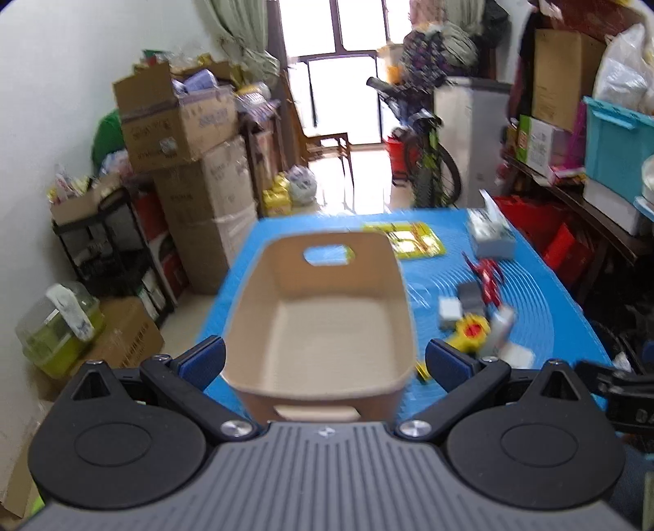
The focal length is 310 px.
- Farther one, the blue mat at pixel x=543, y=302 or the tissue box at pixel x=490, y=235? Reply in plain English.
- Ranking the blue mat at pixel x=543, y=302 and the tissue box at pixel x=490, y=235 by depth, the farther comes out as the tissue box.
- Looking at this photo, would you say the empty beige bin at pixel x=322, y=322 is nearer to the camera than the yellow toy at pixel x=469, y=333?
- No.
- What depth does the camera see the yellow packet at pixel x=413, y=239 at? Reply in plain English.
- The distance between the lens and the yellow packet at pixel x=413, y=239 is 65.4 cm.
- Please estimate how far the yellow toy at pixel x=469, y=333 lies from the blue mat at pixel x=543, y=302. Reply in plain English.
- The yellow toy at pixel x=469, y=333 and the blue mat at pixel x=543, y=302 are 21.3 cm apart.
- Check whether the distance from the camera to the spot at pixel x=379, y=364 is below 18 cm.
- No.
